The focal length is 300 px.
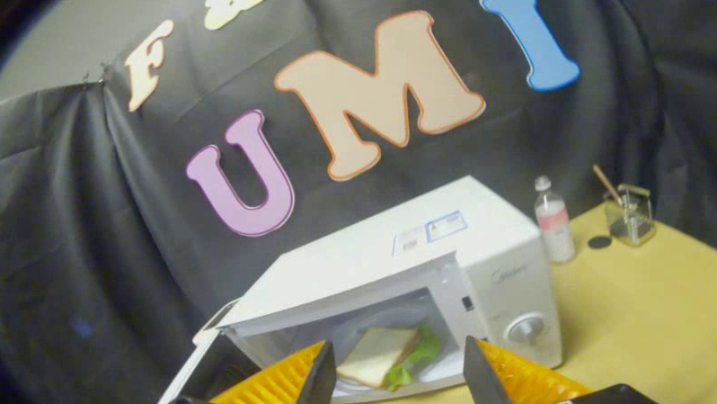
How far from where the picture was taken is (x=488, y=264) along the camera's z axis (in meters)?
0.23

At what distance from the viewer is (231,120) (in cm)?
60.8

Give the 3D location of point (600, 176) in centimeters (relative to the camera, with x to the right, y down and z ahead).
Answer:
(49.7, -7.3, 43.6)

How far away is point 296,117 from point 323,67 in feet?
0.44

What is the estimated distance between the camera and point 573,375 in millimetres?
231

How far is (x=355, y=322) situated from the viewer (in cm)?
52.4

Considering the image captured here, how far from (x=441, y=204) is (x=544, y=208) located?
22.4 cm

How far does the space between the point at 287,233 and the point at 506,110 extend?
0.58 m

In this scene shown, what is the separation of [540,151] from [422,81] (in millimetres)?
308

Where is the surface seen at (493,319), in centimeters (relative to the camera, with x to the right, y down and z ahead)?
(13.4, 13.4, 24.2)

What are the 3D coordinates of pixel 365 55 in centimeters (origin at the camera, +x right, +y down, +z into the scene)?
(0.5, -34.6, 52.4)

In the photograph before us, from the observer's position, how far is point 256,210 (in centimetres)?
65.5

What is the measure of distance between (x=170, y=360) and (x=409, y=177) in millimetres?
998

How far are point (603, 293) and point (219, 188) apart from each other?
0.86 m

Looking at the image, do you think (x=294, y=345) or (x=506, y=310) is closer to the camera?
(x=506, y=310)

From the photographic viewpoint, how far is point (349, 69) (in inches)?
21.07

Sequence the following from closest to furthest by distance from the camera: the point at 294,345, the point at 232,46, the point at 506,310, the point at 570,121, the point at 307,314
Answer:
the point at 506,310 → the point at 307,314 → the point at 294,345 → the point at 570,121 → the point at 232,46

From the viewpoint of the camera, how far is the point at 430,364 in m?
0.35

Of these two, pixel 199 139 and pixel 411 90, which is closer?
pixel 411 90

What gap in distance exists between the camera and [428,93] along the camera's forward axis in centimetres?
52.6

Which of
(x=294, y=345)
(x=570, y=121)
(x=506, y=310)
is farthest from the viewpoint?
(x=570, y=121)

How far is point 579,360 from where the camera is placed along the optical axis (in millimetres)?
249
